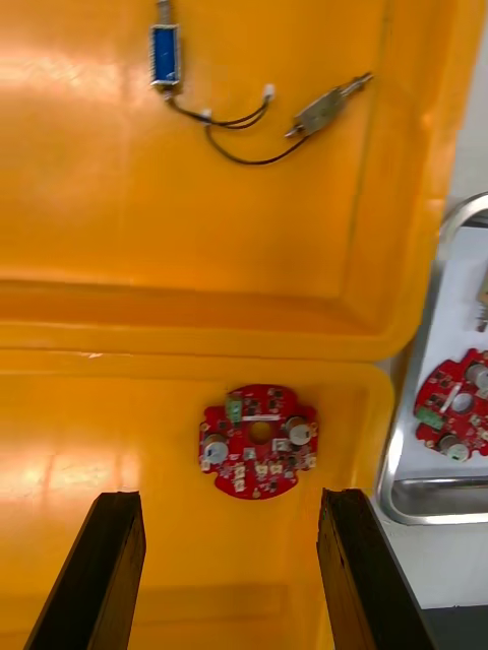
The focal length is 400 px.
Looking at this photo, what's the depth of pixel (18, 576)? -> 32.0 cm or so.
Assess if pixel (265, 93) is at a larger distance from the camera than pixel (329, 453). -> No.
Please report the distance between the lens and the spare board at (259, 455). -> The camera is 30.3 cm from the spare board at (259, 455).
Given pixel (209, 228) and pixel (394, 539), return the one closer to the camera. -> Pixel (209, 228) is nearer the lens.
